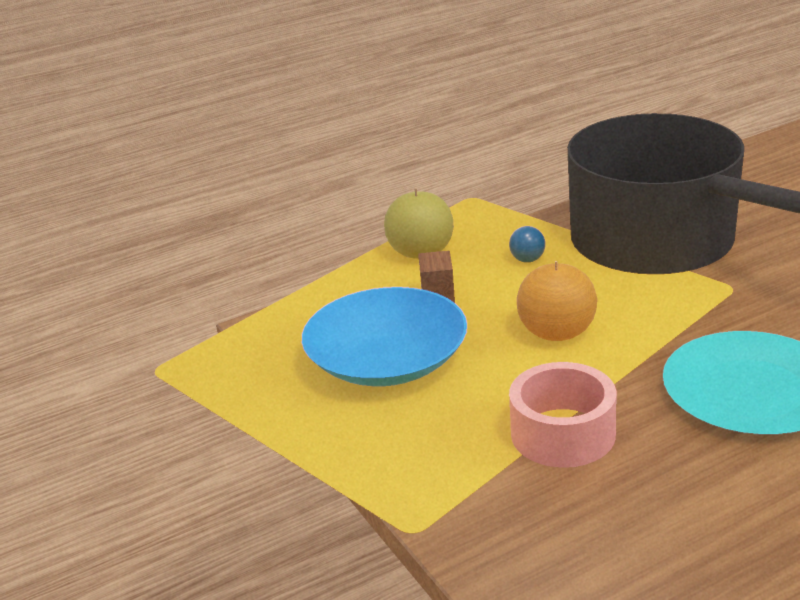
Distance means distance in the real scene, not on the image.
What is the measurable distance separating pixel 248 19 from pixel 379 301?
336.2 cm

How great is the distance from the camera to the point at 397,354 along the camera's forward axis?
1188mm

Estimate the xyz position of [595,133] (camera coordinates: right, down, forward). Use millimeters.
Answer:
(239, -204, 1387)

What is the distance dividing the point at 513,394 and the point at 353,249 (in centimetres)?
169.4

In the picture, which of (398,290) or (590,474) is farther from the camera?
(398,290)

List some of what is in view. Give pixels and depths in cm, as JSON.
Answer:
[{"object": "block", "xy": [437, 273], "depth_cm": 123.9}, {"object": "ball", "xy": [527, 244], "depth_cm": 131.0}]

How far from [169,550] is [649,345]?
101.3 cm

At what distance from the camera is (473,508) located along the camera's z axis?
98.2 cm

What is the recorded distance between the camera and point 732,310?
1214mm

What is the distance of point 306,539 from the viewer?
1.862 m

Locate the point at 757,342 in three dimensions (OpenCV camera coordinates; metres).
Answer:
(0.359, 0.043, 1.139)

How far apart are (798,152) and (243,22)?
3153mm

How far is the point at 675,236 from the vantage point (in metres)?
1.262

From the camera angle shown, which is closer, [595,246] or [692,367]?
[692,367]

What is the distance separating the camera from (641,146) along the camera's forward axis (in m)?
1.415

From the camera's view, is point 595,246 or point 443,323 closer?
point 443,323

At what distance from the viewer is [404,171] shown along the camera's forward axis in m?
3.058

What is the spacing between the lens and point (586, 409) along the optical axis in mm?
1078
